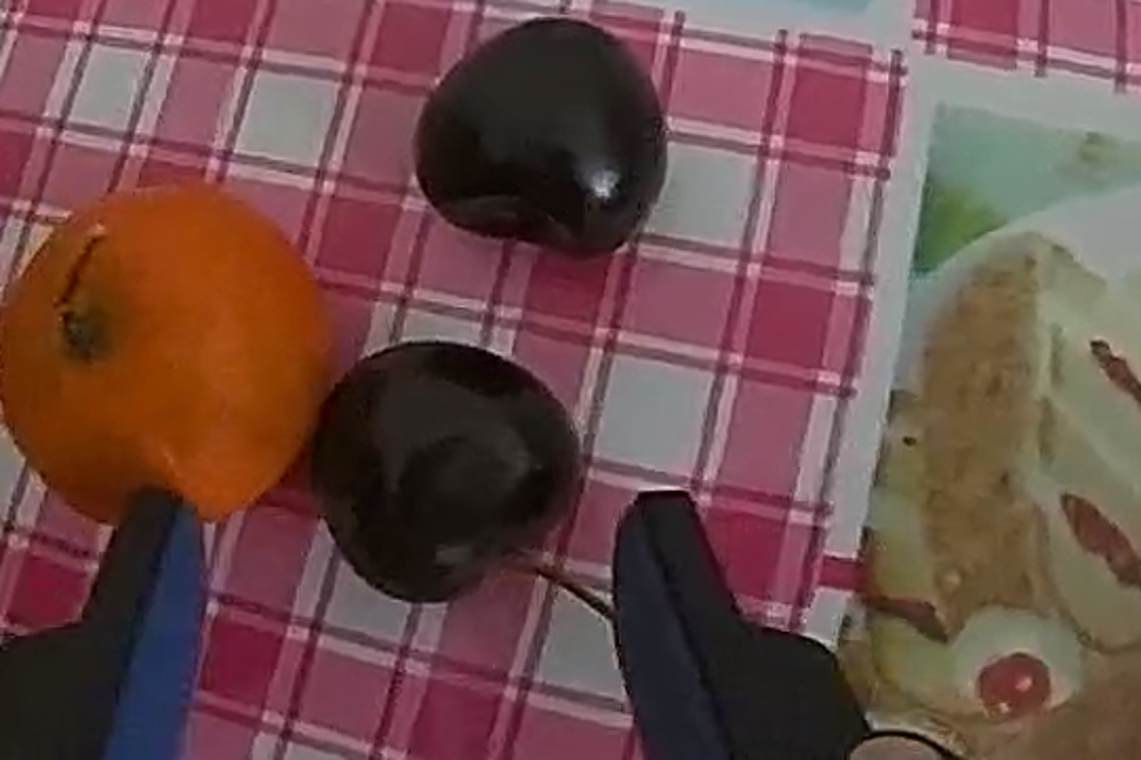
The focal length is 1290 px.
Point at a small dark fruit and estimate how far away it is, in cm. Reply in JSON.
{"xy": [443, 455], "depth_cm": 12.5}
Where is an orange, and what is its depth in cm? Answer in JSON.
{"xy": [163, 342], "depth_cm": 12.3}
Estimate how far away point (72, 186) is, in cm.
16.3
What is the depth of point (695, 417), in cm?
13.8
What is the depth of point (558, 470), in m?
0.127
